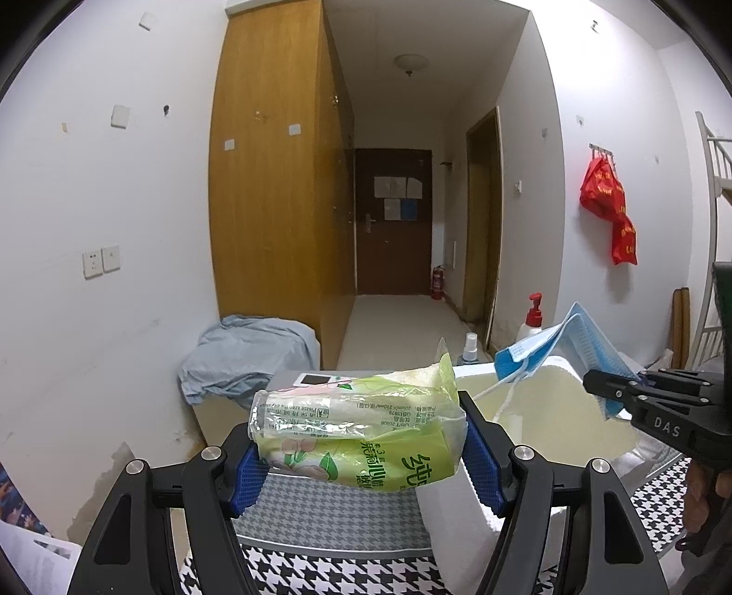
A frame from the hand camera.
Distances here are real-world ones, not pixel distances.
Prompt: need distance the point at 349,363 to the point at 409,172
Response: 2.72 m

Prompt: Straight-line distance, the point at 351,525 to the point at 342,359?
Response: 2.00 m

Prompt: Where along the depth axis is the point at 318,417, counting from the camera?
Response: 0.08 m

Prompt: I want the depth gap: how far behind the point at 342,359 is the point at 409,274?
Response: 1.73 m

